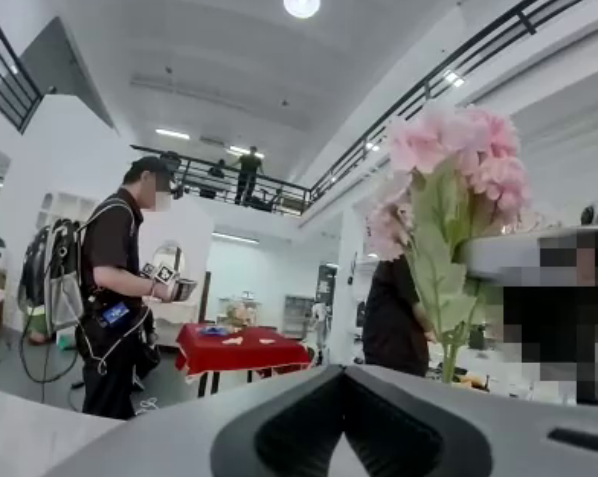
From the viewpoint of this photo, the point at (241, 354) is 1.227 meters away.
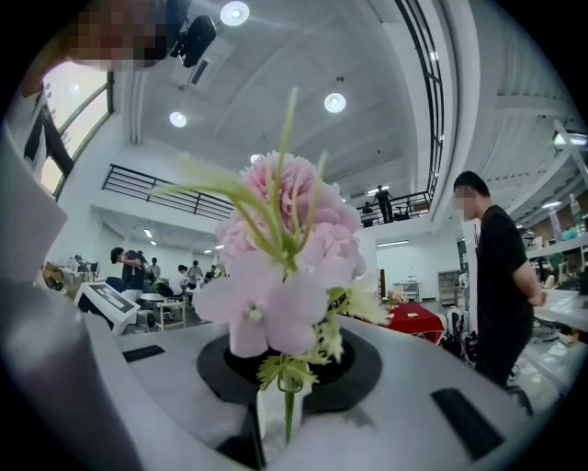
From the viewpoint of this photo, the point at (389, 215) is 4.191 meters away.
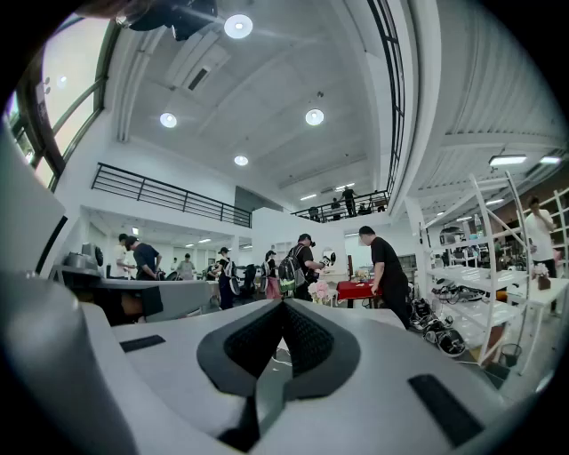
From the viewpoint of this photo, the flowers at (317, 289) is 0.708 meters away.
